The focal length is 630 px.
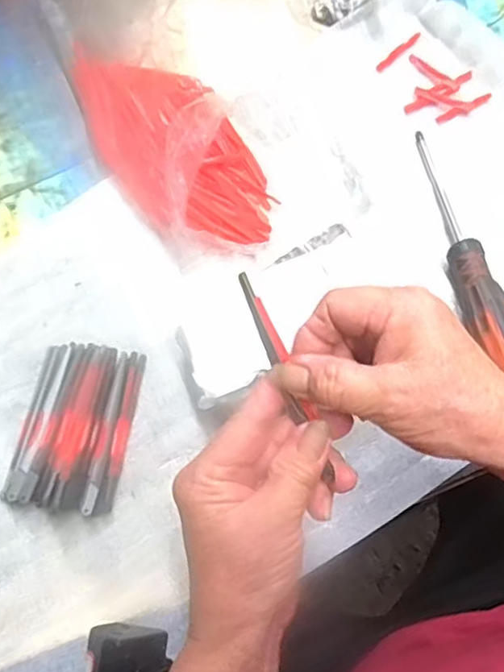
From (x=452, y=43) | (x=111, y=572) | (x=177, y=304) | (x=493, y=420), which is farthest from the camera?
(x=452, y=43)

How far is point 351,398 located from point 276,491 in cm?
5.2

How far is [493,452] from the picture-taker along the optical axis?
247 mm

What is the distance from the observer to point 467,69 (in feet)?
1.575

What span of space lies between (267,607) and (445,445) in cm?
10.1

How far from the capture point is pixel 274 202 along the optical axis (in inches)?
17.87

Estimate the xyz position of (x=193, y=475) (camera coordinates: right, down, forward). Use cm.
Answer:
(-2.5, 6.3, 27.0)

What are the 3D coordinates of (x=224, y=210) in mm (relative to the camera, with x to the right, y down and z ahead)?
(-16, -82, 447)

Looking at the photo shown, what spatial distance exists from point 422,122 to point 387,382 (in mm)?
290

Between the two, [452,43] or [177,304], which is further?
[452,43]

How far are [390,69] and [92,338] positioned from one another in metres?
0.297

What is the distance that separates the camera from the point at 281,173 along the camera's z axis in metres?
0.463

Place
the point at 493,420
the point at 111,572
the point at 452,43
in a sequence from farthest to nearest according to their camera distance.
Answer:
1. the point at 452,43
2. the point at 111,572
3. the point at 493,420

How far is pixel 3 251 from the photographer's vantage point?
1.533ft

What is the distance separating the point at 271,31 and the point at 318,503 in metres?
0.380

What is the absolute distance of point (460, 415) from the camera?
0.796ft

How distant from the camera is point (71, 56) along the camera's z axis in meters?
0.517

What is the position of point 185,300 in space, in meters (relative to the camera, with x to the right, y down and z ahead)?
(-0.043, -0.020, 0.437)

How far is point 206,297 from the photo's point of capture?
17.08 inches

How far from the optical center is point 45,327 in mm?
442

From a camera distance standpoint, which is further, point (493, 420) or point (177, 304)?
point (177, 304)

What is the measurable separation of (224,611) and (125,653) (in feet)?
0.192
